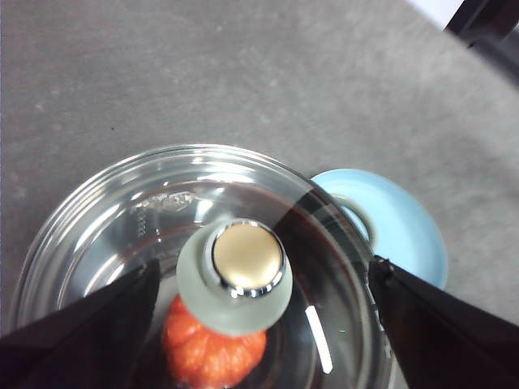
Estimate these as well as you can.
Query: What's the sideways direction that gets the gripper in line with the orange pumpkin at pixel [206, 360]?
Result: left
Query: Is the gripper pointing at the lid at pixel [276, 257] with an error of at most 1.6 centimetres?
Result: no
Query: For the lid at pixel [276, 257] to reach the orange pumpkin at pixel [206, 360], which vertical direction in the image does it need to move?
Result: down
